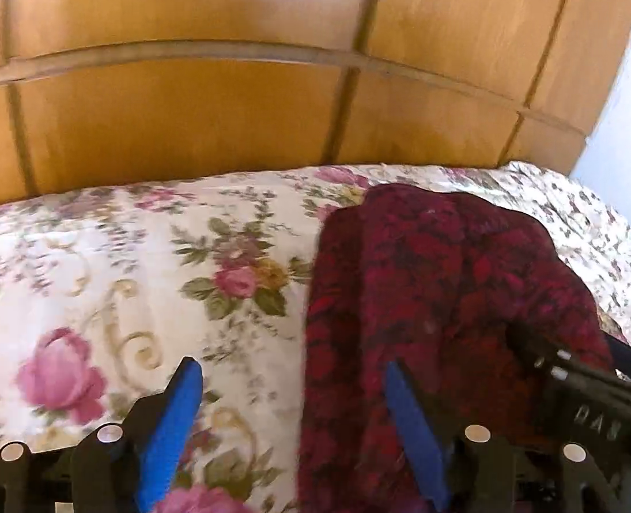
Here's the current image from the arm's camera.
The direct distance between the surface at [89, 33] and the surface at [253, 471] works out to forty centimetres.
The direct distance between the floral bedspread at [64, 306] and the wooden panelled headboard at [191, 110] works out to twenty-six centimetres.
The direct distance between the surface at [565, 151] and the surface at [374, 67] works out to sixty-two centimetres.
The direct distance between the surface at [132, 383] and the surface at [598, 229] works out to seventy-four centimetres.
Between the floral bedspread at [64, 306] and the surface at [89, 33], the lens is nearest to the floral bedspread at [64, 306].
